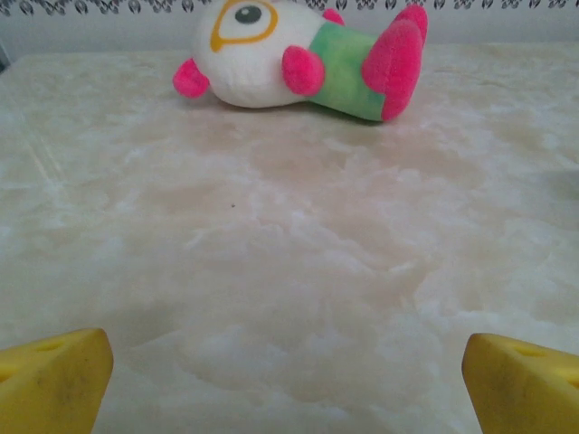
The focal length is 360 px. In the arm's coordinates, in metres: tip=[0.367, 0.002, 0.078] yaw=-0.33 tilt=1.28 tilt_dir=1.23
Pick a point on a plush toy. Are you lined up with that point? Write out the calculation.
Plush toy: pixel (298, 54)
Spot straight below the gripper: (280, 431)
Offset right in the image ≈ 0.009 m
Offset up in the image ≈ 0.212 m
Image right, in the arm's axes = (cos(yaw), sin(yaw)) = (cos(-0.33), sin(-0.33)) = (0.946, -0.324)
Image up, in the arm's axes = (-sin(yaw), cos(yaw)) = (0.324, 0.946)
Move = offset right × image right + offset up × image up = 0.009 × (0.946, -0.324) + 0.212 × (0.324, 0.946) = (0.077, 0.198) m
Target = tip + move = (0.367, 0.002) + (0.077, 0.198) = (0.444, 0.200) m
Distance to move = √(0.077² + 0.198²) = 0.212 m
Lined up (within 0.02 m)? 0.212 ≥ 0.02, so no
